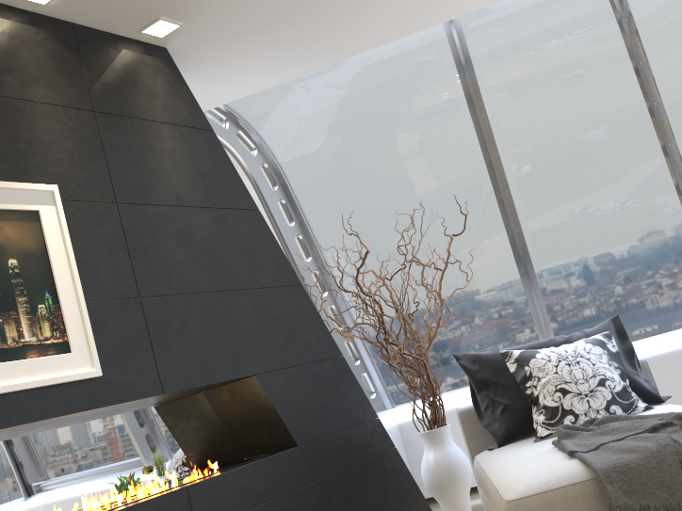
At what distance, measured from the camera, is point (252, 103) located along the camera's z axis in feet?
20.1

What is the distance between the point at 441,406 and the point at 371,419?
839 mm

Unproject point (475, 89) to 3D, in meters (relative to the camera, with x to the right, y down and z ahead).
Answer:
(0.97, -1.19, 6.02)

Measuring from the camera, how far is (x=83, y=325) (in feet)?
11.0

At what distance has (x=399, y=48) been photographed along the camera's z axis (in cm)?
584

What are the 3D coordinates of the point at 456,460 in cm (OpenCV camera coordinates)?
(73, 131, 525)

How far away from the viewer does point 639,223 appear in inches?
238

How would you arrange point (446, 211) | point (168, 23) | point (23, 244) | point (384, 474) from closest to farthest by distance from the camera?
point (23, 244), point (168, 23), point (384, 474), point (446, 211)

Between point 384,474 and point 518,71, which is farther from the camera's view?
point 518,71

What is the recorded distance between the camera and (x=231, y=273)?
4.21 m

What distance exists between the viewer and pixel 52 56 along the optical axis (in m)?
3.70

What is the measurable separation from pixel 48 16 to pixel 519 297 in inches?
154

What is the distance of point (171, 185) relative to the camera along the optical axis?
406 centimetres

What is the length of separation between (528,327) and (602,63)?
2.00m

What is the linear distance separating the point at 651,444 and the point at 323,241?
3738 mm

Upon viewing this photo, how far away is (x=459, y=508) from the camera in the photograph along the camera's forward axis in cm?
524

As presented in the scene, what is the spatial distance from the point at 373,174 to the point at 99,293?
10.4ft

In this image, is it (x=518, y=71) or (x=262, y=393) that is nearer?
(x=262, y=393)

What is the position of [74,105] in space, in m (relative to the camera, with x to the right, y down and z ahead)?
(-1.16, -0.65, 3.72)

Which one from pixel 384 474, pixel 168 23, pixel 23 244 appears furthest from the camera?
pixel 384 474

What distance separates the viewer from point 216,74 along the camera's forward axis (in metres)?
4.86

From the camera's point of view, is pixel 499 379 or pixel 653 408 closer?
pixel 653 408

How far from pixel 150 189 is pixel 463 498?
111 inches
